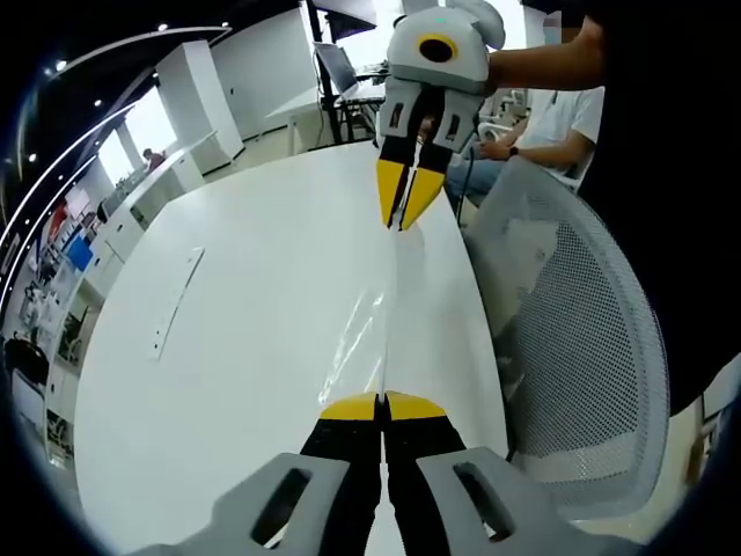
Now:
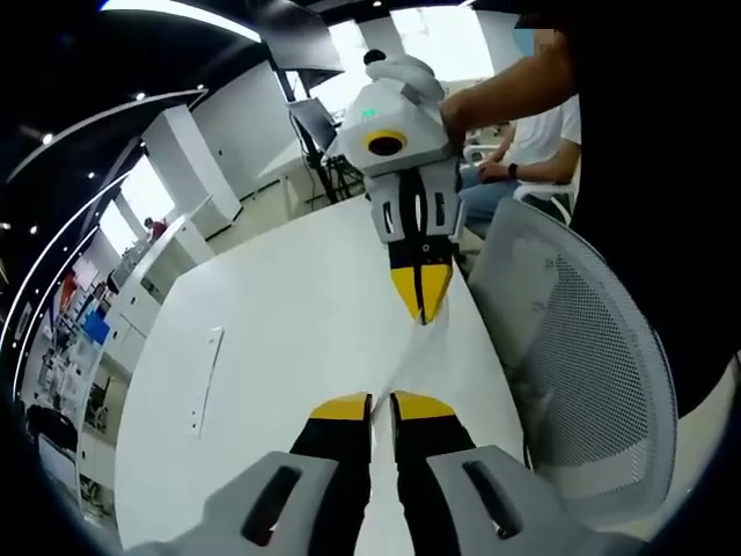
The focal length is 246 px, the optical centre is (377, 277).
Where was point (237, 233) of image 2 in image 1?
[235, 172]
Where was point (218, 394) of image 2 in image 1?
[184, 316]
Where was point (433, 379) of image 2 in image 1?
[411, 325]
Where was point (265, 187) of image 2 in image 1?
[271, 130]
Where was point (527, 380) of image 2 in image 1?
[510, 351]
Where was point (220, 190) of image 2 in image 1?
[225, 128]
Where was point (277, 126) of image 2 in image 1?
[294, 72]
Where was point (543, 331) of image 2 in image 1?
[535, 297]
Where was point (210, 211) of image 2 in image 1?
[211, 147]
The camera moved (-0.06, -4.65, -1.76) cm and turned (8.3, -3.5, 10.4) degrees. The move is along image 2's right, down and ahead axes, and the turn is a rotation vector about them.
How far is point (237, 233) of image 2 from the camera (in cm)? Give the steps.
In image 1: (235, 172)
Lens distortion: too large to triangulate
Estimated depth ≈ 311.7 cm
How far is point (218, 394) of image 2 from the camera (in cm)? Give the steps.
In image 1: (184, 316)
Lens distortion: too large to triangulate
Estimated depth ≈ 39.4 cm
